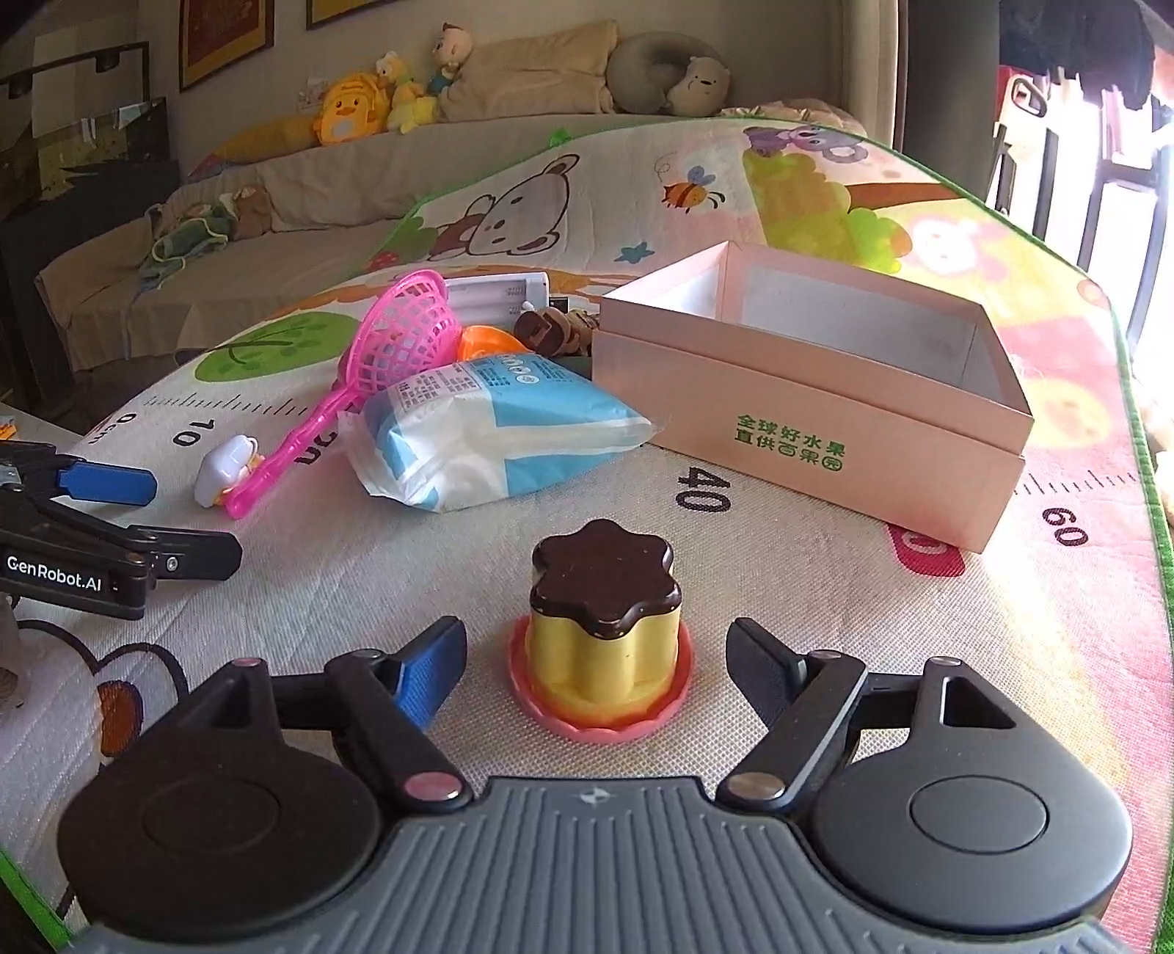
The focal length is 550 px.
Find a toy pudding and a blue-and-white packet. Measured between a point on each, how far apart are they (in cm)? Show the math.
Toy pudding: pixel (604, 632), depth ≈ 11.2 cm
Blue-and-white packet: pixel (500, 434), depth ≈ 21.0 cm
Offset across the image ≈ 6.5 cm
Depth offset = 21.0 - 11.2 = 9.8 cm
Straight-line distance = sqrt(offset across the image^2 + depth offset^2) = sqrt(6.5^2 + 9.8^2) = 11.8 cm
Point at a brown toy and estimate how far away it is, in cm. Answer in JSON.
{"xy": [547, 331], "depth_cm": 29.2}
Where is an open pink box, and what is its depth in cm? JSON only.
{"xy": [844, 412], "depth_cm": 20.2}
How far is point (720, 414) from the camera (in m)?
0.235
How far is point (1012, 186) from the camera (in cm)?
229.3
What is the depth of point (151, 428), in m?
0.277
